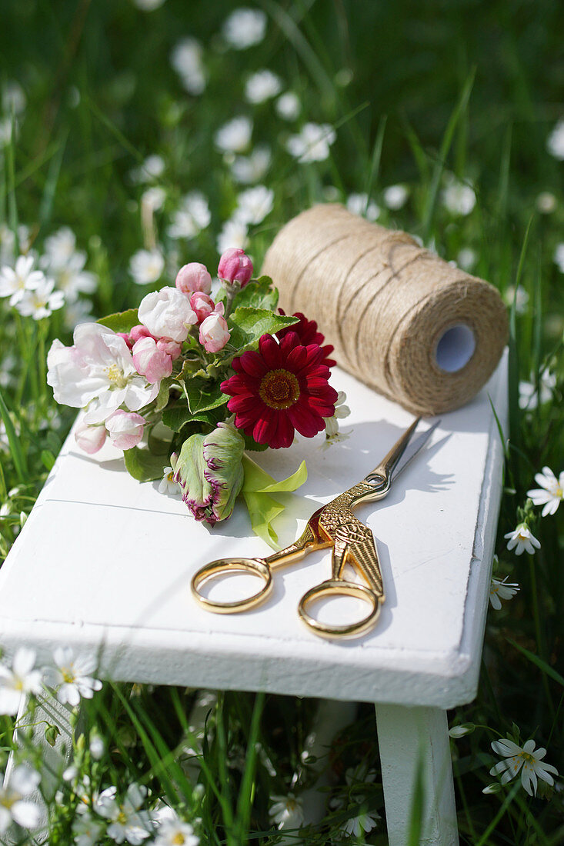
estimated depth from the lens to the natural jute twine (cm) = 50.4
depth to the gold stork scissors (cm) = 42.3
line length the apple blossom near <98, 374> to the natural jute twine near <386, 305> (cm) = 12.4
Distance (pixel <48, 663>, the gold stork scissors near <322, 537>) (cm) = 10.0
